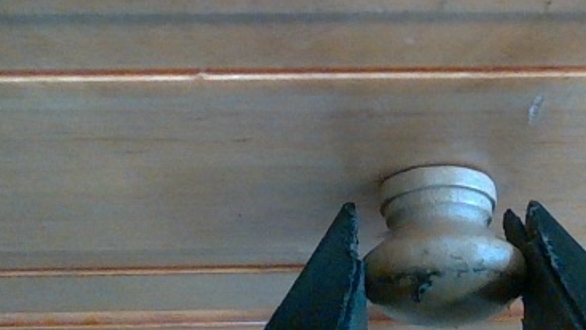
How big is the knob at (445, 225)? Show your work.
True span ≈ 2.2 cm
Edges: (445, 165), (445, 326)
Apparent span = 326 - 165 = 161 px
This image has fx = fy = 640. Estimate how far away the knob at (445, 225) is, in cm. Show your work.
Distance from the camera = focal length * true span / apparent span = 640 * 2.2 / 161 = 8.7 cm
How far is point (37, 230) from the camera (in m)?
0.105
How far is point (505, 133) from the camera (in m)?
0.086
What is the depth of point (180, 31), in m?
0.067
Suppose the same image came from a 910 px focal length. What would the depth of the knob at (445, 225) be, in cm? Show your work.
Distance from the camera = focal length * true span / apparent span = 910 * 2.2 / 161 = 12.4 cm
